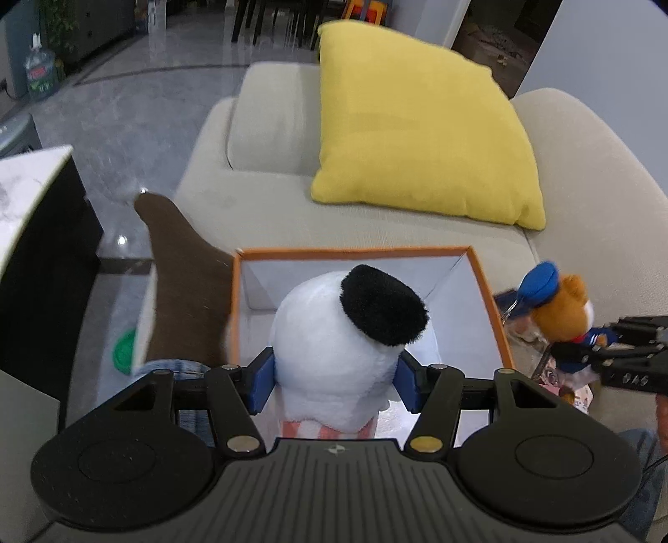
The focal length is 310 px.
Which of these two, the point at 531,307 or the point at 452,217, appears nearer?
the point at 531,307

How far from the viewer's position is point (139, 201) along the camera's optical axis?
0.337m

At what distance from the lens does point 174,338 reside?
0.259m

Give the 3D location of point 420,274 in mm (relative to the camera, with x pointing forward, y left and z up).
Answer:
(295, -82, 6)

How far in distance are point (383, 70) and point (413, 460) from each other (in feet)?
1.698

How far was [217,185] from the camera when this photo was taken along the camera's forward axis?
453 mm

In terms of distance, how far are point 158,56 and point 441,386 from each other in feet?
9.219

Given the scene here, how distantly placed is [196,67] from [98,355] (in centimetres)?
193.6

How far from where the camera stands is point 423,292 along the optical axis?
319mm

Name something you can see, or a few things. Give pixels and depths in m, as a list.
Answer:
- orange-walled box [493,309]: 0.240 m
- beige sofa [267,217]: 0.418 m
- yellow cushion [422,133]: 0.417 m

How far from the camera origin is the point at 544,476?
0.042 m

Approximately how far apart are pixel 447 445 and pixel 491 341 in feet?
0.690

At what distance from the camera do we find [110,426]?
0.180 feet

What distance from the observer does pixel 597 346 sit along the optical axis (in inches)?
7.29

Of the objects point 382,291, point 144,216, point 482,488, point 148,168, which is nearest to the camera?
point 482,488

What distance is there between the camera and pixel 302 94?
0.504m

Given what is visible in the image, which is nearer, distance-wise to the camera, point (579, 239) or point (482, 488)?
point (482, 488)

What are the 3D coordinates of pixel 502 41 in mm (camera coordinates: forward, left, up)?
(2054, -1622, 2343)
